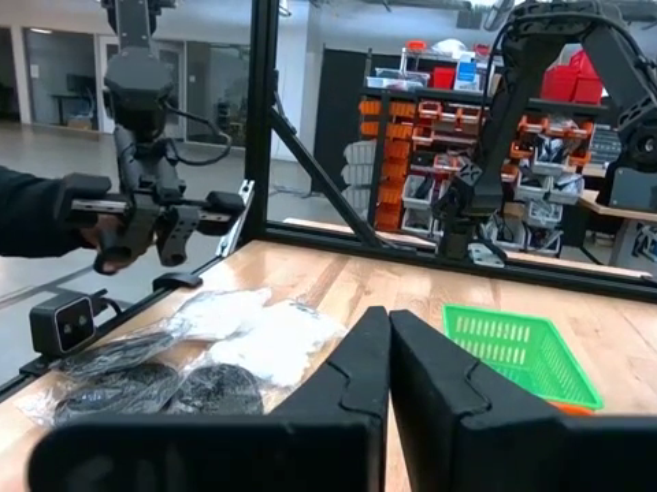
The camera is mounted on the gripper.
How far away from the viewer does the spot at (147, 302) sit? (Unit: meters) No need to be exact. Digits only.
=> 0.55
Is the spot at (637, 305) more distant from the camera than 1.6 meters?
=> no
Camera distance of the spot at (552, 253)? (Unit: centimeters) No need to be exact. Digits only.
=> 242
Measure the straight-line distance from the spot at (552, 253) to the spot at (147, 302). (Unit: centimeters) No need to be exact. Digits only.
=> 237
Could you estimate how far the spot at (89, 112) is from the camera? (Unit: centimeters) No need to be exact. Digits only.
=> 488
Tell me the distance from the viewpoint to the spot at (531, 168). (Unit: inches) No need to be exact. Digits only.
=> 89
